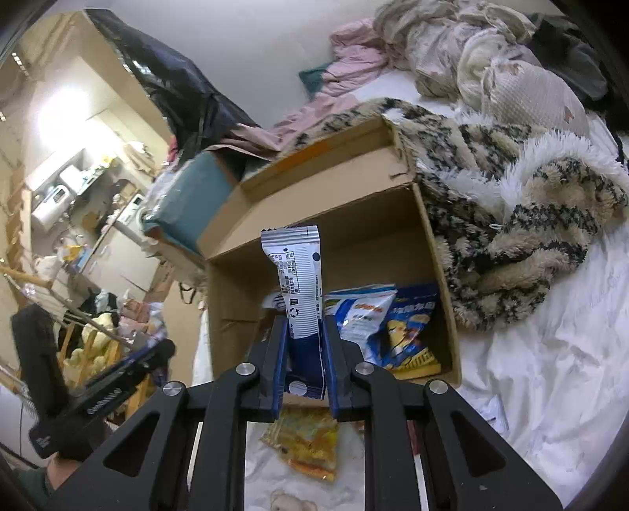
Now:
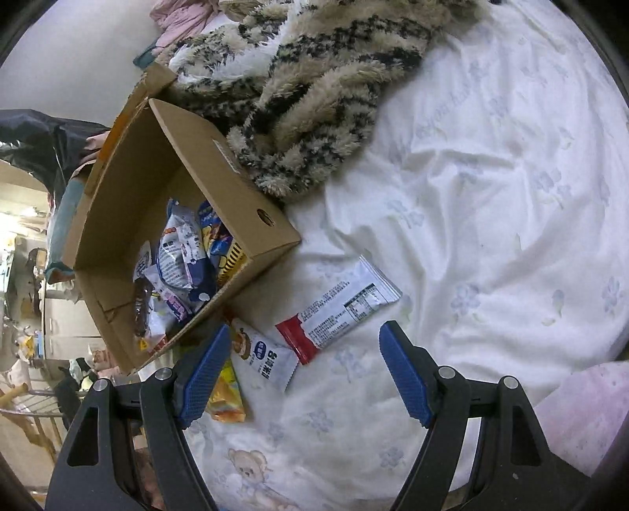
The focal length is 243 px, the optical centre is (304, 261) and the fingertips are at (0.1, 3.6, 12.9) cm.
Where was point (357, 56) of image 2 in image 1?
[554, 238]
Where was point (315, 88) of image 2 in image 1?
[529, 260]
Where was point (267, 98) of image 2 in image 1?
[499, 250]
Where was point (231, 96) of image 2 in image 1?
[452, 209]
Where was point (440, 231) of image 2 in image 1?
[547, 397]
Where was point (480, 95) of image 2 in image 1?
[605, 304]
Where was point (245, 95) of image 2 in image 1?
[463, 216]
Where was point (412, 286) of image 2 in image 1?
[515, 427]
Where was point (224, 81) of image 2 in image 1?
[452, 192]
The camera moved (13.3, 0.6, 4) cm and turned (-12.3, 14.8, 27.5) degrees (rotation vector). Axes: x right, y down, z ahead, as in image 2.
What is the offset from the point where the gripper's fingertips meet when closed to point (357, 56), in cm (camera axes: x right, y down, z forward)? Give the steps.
Same point in image 1: (554, 238)
Lens distortion: too large to triangulate
Depth: about 14.9 cm
Right of the camera: about 4.5 cm
Down from the camera: about -17.6 cm
Offset = (right, down, depth) - fingertips = (4.5, -17.6, 14.9) - (0.1, 3.6, 12.9) = (4.4, -21.2, 2.0) cm
Is that point where the fingertips would close? no
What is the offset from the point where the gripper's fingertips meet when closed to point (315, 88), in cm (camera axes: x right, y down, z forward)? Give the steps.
Same point in image 1: (529, 260)
Lens distortion: too large to triangulate
Depth: about 15.3 cm
Right of the camera: about 0.8 cm
Down from the camera: about -13.4 cm
Offset = (right, down, depth) - fingertips = (0.8, -13.4, 15.3) - (0.1, 3.6, 12.9) = (0.7, -17.0, 2.4) cm
Is that point where the fingertips would close? no
